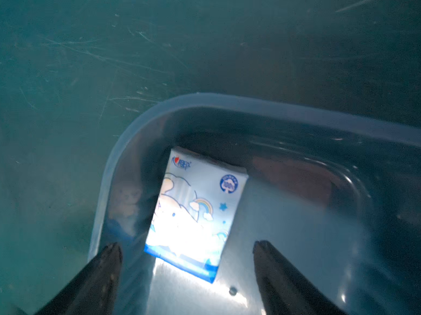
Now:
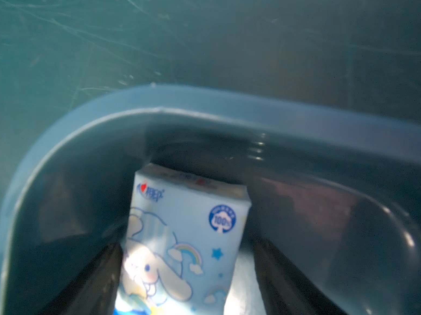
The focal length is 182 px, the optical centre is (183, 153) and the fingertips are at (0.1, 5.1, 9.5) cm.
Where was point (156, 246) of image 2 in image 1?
[182, 199]
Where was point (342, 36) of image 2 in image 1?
[287, 51]
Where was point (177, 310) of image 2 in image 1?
[191, 245]
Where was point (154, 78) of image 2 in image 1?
[162, 88]
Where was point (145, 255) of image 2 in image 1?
[173, 205]
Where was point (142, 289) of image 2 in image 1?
[168, 230]
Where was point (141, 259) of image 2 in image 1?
[169, 208]
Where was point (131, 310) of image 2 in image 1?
[158, 245]
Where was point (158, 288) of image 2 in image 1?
[180, 229]
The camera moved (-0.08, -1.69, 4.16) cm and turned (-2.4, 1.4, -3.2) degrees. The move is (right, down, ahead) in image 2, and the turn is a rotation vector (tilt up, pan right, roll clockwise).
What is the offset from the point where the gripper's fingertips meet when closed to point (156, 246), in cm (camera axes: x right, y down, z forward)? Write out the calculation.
Match in image 1: (182, 199)
Lens distortion: small
Without the rotation = (182, 199) rotated by (2.4, -1.4, 3.2) degrees = (175, 191)
Disparity in y = 191 - 246 = -55 px
Pixels from centre = 191 - 153 = 38 px
Depth = (focal length * move down - pixels from centre * move ahead) / disparity = (182 * (-1.69) - 38 * 4.16) / (-55) = (-307.58 - 158.08) / (-55) = -465.66 / (-55) = 8.5 cm
Right of the camera ≈ -1.2 cm
Down from the camera ≈ 4.1 cm
Offset = (right, down, depth) - fingertips = (-1.2, 4.1, 8.5) - (0.1, 5.1, 9.5) = (-1.3, -1.0, -1.0) cm
Between the fingers? maybe
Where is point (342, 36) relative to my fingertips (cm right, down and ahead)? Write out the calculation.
Match in image 1: (287, 51)
Lens distortion: small
Without the rotation = (287, 51) rotated by (2.4, -1.4, 3.2) degrees = (289, 48)
Disparity in x = 289 - 342 = -53 px
Pixels from centre = 289 - 183 = 106 px
Depth = (focal length * move right - pixels from centre * move ahead) / disparity = (182 * (-0.08) - 106 * 4.16) / (-53) = (-14.56 - 440.96) / (-53) = -455.52 / (-53) = 8.6 cm
Right of the camera ≈ 7.6 cm
Down from the camera ≈ -5.1 cm
Offset = (right, down, depth) - fingertips = (7.6, -5.1, 8.6) - (0.1, 5.1, 9.5) = (7.5, -10.2, -0.9) cm
Between the fingers? no
